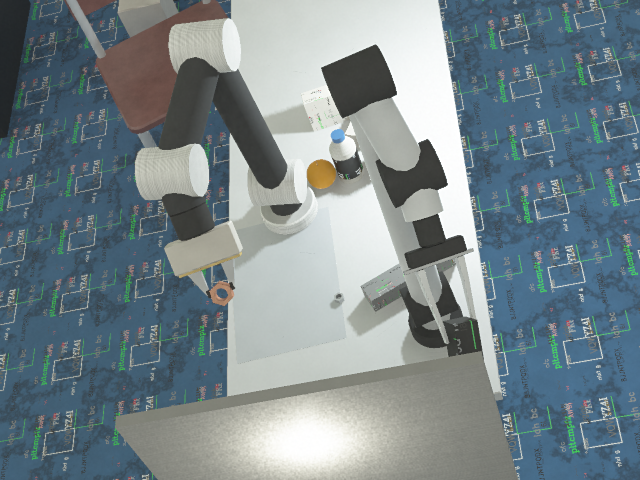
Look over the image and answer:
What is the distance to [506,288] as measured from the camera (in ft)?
10.954

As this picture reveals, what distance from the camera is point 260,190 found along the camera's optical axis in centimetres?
246.6

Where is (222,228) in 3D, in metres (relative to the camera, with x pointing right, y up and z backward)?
(-0.176, 0.021, -2.102)

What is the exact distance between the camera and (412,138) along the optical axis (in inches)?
69.85

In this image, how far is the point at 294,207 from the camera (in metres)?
2.522

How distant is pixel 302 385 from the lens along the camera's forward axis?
1.710 m

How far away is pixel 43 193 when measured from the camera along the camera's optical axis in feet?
13.426

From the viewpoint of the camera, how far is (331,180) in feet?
8.426

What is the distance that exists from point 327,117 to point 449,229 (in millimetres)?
443

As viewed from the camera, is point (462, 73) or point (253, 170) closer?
point (253, 170)

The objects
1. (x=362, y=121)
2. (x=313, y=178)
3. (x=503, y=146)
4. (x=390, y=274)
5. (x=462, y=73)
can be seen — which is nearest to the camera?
(x=362, y=121)

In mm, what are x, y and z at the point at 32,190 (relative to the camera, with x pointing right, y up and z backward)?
(-1017, 175, -4117)

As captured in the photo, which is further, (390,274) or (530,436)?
(530,436)

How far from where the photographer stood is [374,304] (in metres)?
2.339

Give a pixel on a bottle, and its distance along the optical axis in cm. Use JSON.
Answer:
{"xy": [345, 157], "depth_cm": 252.0}

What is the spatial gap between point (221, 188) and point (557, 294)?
120.8 centimetres

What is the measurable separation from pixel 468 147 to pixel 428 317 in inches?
62.66

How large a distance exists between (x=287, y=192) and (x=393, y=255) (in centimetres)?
26.0
